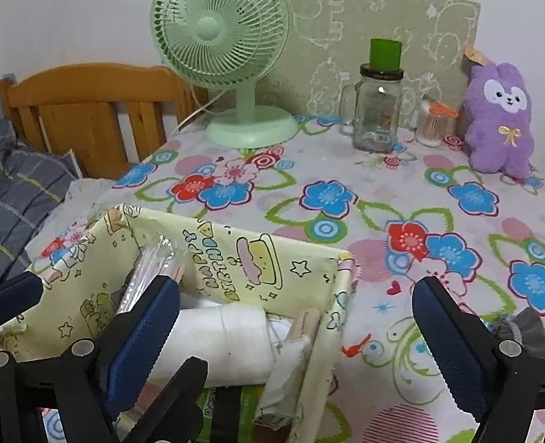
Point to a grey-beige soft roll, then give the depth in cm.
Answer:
(293, 364), 19.0 cm

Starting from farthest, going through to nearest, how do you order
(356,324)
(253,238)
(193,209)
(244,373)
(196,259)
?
(193,209) → (356,324) → (196,259) → (253,238) → (244,373)

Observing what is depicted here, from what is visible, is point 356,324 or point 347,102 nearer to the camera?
point 356,324

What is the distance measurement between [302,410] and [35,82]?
116.7cm

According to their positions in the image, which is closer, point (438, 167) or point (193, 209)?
point (193, 209)

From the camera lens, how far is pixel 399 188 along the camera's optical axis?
17.21 inches

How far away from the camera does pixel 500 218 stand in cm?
37.1

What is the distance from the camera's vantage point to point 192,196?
0.439 meters

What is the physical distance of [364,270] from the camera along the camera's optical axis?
0.324m

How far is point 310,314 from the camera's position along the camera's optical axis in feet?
0.760

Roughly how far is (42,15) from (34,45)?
117 mm

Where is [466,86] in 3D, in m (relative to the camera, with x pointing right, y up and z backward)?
(0.380, 0.259, -0.519)

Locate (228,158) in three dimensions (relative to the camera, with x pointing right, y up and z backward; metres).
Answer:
(-0.072, 0.102, -0.522)

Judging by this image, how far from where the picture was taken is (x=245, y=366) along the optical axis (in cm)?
19.9

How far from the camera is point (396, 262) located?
328 mm

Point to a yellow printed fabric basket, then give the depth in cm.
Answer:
(245, 253), 23.2 cm

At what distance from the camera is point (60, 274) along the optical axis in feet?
0.656

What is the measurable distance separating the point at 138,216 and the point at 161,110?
59.6cm

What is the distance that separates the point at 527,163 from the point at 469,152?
0.120 meters

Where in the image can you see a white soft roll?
[224,338]
